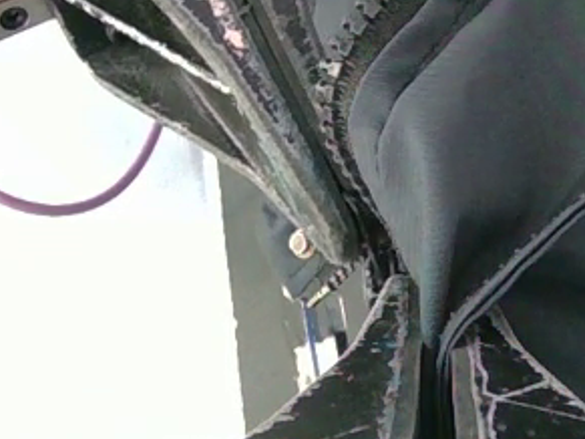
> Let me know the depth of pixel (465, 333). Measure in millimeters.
Pixel (465, 333) sits about 111 millimeters away.
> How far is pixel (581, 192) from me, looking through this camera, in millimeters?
Pixel (581, 192) sits about 130 millimeters away.
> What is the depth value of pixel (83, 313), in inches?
About 24.1 inches from the camera.
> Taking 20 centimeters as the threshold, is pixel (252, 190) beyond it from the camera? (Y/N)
Y.
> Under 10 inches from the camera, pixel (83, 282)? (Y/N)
N.
